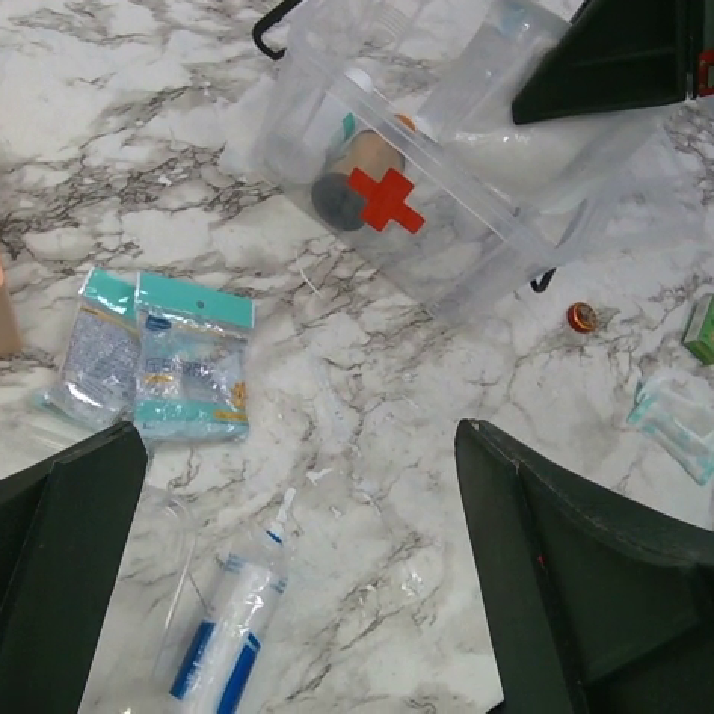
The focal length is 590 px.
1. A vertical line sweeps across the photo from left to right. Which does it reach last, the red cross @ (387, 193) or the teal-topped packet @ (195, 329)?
the red cross
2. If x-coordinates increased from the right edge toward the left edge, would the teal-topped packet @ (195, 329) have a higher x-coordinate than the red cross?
yes
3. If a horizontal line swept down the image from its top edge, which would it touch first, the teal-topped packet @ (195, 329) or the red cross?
the red cross
